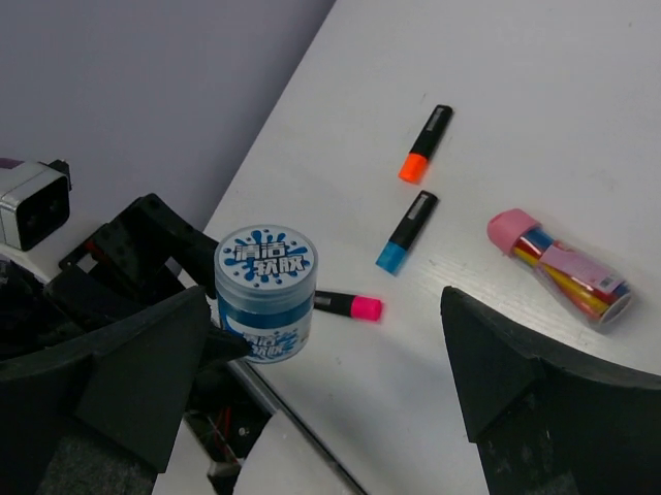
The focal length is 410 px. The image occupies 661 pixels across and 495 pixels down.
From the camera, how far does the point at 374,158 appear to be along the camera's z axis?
55.0 cm

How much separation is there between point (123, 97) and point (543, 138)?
0.592m

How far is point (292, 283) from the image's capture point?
0.770ft

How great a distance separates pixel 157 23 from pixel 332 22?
289 millimetres

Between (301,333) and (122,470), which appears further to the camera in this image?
(301,333)

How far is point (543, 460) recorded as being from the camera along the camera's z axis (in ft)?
0.246

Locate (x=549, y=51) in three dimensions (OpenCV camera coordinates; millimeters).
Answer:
(235, -217, 449)

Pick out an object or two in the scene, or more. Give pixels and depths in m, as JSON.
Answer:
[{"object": "pink-capped tube", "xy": [559, 266], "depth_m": 0.335}]

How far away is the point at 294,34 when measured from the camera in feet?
2.496

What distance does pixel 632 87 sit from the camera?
38.7 centimetres

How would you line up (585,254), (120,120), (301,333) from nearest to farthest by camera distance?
1. (301,333)
2. (585,254)
3. (120,120)

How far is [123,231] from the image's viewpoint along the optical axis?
0.288 metres

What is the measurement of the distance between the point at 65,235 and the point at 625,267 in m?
0.434

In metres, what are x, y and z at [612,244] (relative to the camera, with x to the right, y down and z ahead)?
(0.241, 0.000, 0.354)

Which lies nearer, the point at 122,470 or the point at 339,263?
the point at 122,470

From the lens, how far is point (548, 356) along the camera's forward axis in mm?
83

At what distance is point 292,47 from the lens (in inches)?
30.21

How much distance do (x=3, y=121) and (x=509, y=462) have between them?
2.283 feet
